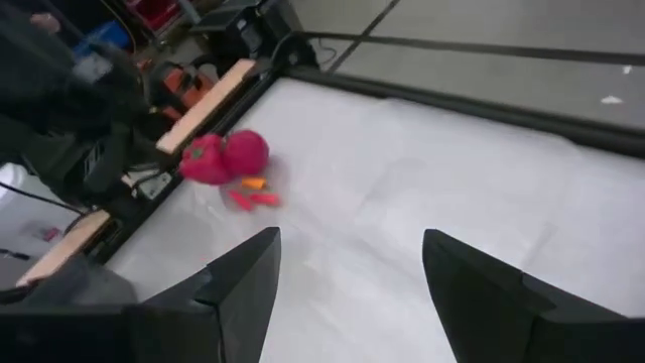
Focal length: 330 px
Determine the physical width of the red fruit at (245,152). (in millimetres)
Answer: 63 millimetres
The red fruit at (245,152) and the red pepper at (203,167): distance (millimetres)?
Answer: 66 millimetres
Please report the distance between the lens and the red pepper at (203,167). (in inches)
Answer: 18.2 inches
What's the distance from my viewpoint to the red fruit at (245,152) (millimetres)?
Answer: 454 millimetres
